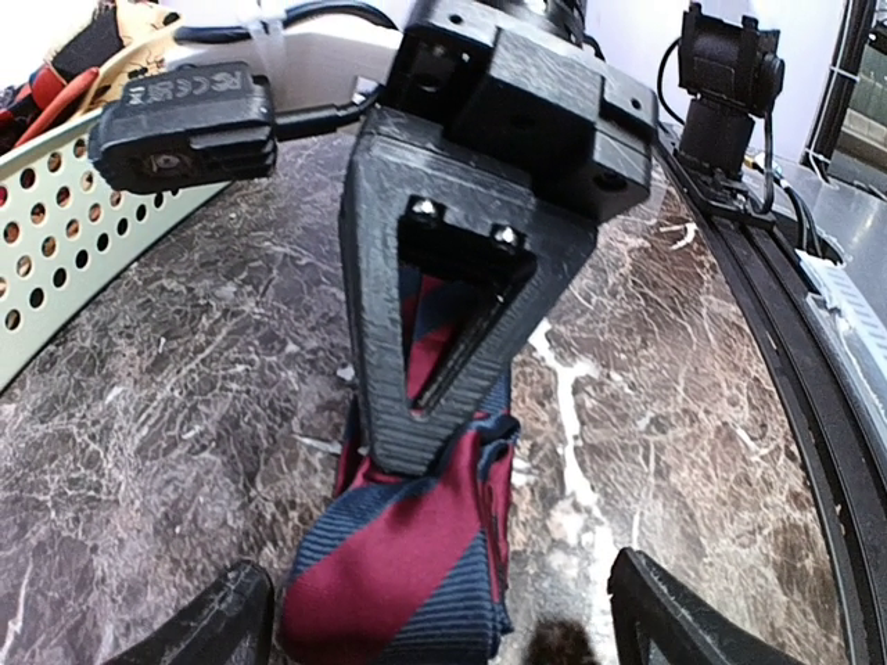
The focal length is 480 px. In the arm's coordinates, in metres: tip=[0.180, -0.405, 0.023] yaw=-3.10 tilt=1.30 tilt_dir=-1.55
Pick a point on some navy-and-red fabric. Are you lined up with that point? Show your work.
Navy-and-red fabric: at (398, 578)
Where the gripper would land if it went straight down: (443, 586)
Error right in the image ≈ -0.009 m
Error up in the image ≈ -0.005 m
Image right, in the arm's axes = (cos(yaw), sin(yaw)) = (cos(-3.10), sin(-3.10)) = (-0.999, -0.042)
Image up, in the arm's axes = (-sin(yaw), cos(yaw)) = (0.042, -0.999)
Move = error right * image right + error up * image up = -0.009 * (-0.999, -0.042) + (-0.005) * (0.042, -0.999) = (0.009, 0.005) m
New position = tip + move = (0.180, -0.405) + (0.009, 0.005) = (0.189, -0.400) m
Length of the move = sqrt(0.009^2 + 0.005^2) = 0.010 m
Lined up (within 0.02 m)? 0.010 < 0.02, so yes
